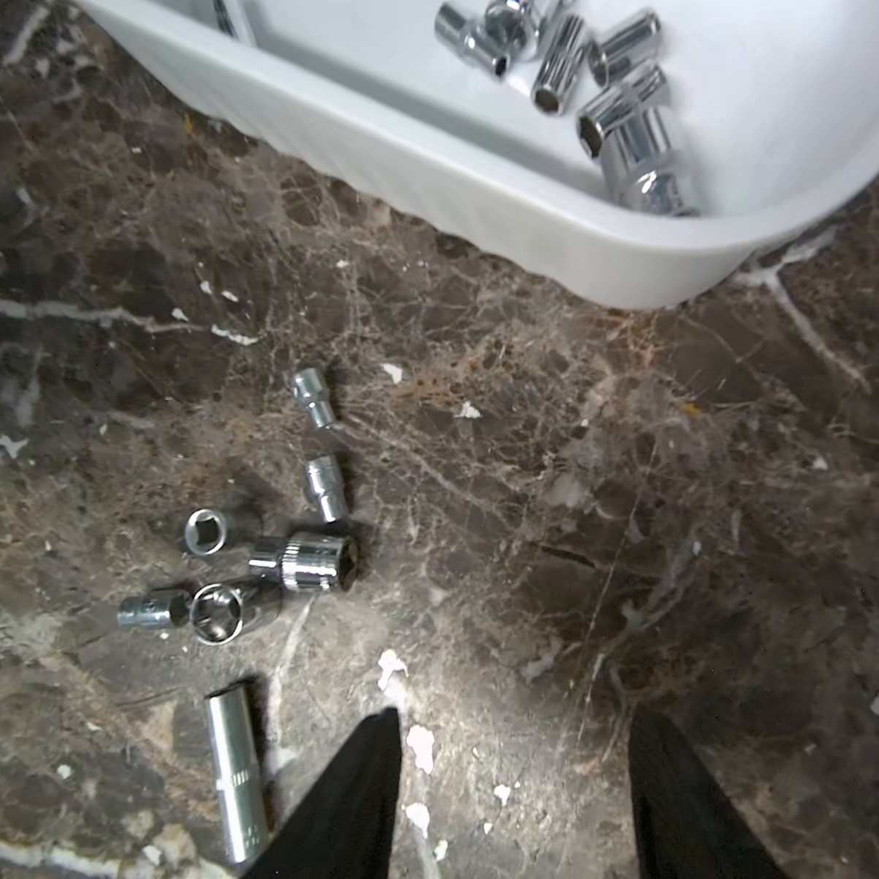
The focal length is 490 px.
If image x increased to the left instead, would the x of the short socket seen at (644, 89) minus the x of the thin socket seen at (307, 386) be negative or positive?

negative

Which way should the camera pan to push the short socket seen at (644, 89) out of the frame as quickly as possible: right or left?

left

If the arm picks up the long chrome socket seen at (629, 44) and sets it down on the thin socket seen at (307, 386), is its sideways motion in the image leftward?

yes

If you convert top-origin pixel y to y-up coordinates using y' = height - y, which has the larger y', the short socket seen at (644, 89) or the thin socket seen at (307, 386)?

the short socket

